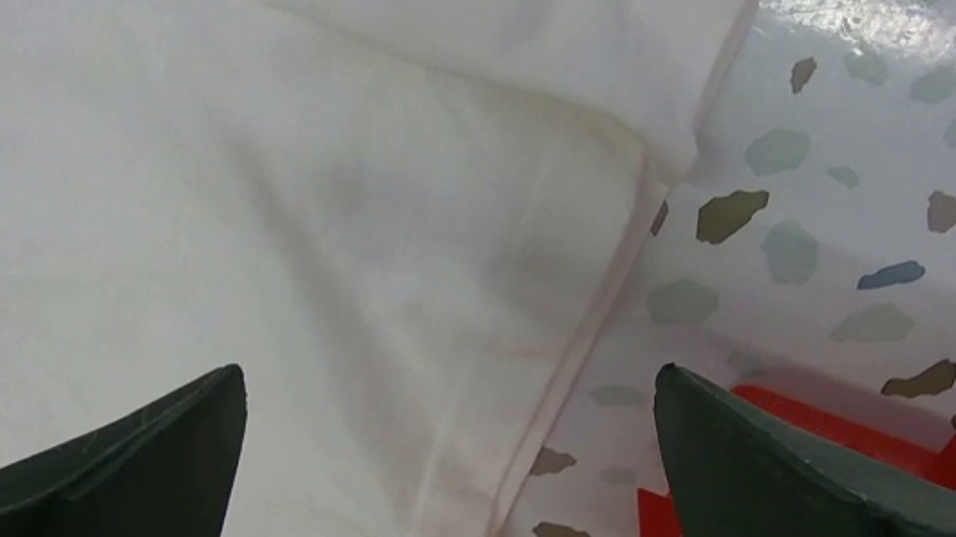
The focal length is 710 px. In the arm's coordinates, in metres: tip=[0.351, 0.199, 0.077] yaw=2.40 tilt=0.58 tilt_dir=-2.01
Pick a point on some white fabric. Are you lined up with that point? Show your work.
White fabric: pixel (326, 122)
Going straight down, the gripper lands at: (493, 287)
Offset right in the picture: about -0.048 m
Offset up in the picture: about 0.048 m
Picture right, in the arm's axes = (cos(yaw), sin(yaw)) = (cos(2.40), sin(2.40)) = (-0.737, 0.675)
Picture up, in the arm's axes = (-sin(yaw), cos(yaw)) = (-0.675, -0.737)
Move = offset right * picture right + offset up * picture up = -0.048 * (-0.737, 0.675) + 0.048 * (-0.675, -0.737) = (0.003, -0.068) m
New position = tip + move = (0.351, 0.199) + (0.003, -0.068) = (0.354, 0.131) m
Length of the move = sqrt(0.003^2 + (-0.068)^2) = 0.068 m
Lined up (within 0.02 m)? 0.068 >= 0.02, so no
